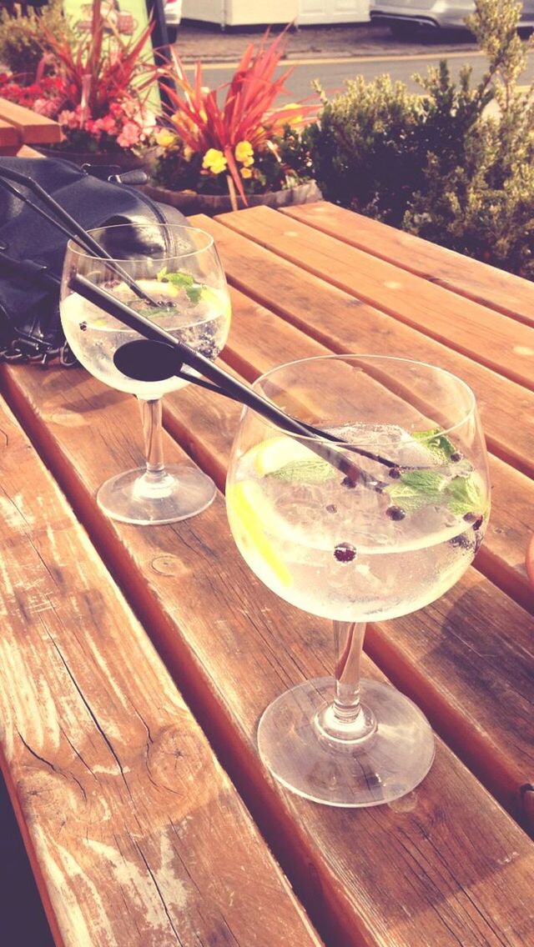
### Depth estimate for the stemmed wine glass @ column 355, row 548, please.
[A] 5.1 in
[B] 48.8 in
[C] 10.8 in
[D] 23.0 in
D

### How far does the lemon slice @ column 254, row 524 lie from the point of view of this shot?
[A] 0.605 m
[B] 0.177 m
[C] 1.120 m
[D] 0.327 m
A

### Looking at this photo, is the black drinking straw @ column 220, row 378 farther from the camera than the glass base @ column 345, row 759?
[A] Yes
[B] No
B

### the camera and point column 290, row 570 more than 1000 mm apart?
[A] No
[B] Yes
A

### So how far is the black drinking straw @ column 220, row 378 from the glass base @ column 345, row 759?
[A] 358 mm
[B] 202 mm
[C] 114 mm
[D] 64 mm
B

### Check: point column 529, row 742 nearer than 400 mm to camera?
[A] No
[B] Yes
A

